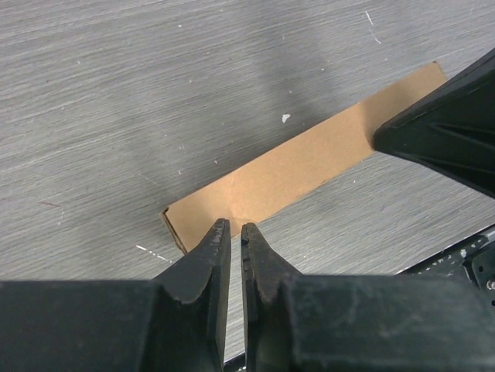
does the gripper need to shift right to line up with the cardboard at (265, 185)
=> Yes
